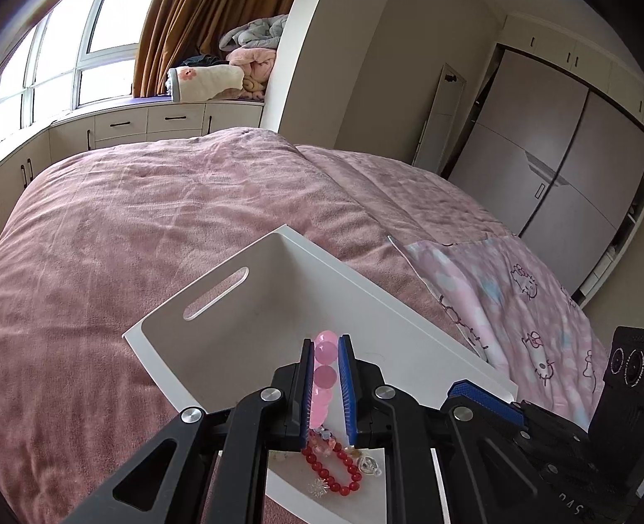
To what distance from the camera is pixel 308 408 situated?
0.246ft

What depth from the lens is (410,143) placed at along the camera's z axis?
185.2cm

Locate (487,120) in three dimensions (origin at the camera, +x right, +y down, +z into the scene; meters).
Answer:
(1.516, -1.351, 1.734)

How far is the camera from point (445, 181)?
116.6 centimetres

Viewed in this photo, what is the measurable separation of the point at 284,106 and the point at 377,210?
3.217 feet

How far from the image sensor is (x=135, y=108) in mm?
969

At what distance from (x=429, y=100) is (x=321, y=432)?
220.0 cm

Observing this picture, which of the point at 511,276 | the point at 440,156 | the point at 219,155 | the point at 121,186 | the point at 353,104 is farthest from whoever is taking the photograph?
the point at 440,156

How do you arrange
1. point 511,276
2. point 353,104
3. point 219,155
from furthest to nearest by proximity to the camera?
point 353,104 > point 511,276 > point 219,155

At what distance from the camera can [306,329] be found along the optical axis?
0.29m

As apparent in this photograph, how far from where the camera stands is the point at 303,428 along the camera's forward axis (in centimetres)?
6.6

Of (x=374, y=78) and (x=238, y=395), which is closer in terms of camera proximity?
(x=238, y=395)

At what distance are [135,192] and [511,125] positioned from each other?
255.3cm

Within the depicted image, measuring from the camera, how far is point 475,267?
54.3cm

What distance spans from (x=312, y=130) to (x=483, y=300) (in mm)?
1283

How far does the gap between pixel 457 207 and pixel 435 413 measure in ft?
3.29

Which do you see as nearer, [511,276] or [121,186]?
[121,186]

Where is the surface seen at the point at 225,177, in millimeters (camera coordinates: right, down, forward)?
(-195, -175, 479)

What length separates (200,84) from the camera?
3.523ft

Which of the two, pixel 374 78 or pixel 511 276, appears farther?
pixel 374 78

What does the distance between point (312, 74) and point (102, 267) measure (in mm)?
1316

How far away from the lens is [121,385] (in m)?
0.17

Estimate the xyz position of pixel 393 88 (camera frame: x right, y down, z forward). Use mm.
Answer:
(485, -1203, 1410)
